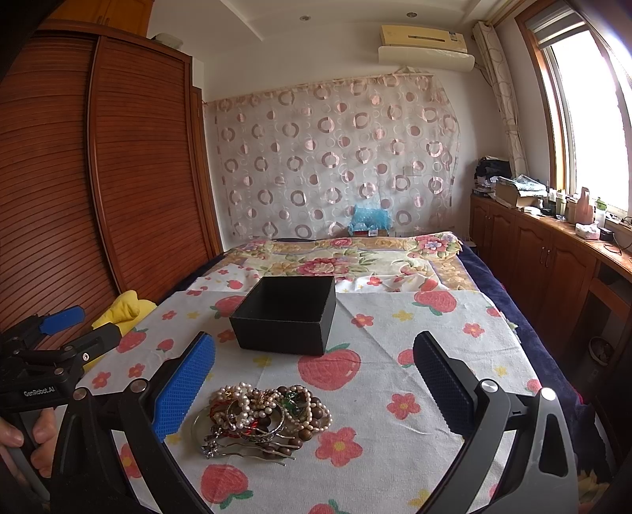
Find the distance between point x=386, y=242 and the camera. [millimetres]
Around 1418 mm.
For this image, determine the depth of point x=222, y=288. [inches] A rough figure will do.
Roughly 41 in from the viewpoint.
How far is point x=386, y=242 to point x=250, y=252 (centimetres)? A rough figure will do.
Roughly 83 cm.
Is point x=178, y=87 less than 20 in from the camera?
no
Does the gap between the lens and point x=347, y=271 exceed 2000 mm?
no
